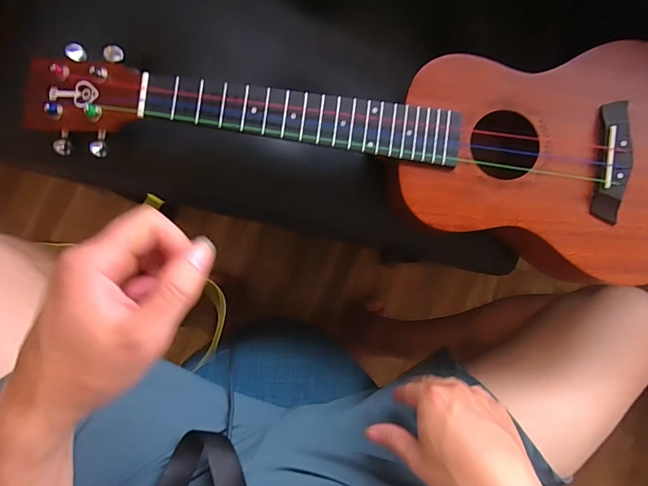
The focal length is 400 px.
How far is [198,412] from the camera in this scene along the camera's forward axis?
0.408 m

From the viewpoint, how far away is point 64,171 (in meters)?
0.387

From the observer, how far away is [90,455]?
0.355 metres

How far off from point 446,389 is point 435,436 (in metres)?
0.039

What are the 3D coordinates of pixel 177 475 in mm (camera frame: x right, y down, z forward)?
(-131, 209, 359)

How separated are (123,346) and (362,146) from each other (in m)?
0.225

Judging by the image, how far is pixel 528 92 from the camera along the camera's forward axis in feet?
1.114

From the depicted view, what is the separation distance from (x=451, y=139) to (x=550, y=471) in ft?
1.044

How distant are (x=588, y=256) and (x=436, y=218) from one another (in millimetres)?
133

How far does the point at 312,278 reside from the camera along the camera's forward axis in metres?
0.938

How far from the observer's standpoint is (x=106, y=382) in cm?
20.3

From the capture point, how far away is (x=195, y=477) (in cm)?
36.4

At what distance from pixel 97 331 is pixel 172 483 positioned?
0.228 metres

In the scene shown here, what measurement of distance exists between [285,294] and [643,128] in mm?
737

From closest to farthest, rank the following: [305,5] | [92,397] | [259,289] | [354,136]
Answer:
[92,397] → [354,136] → [305,5] → [259,289]

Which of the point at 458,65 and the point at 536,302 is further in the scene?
the point at 536,302

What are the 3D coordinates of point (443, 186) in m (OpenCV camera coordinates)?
(0.100, -0.048, 0.331)

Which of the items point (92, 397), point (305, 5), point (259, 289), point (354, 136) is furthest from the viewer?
point (259, 289)

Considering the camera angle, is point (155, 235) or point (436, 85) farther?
point (436, 85)

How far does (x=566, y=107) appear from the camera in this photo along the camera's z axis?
340mm

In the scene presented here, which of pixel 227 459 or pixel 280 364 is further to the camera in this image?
pixel 280 364

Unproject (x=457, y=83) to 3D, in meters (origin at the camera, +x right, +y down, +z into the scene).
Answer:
(0.114, -0.136, 0.337)

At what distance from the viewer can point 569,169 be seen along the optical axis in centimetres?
33.7
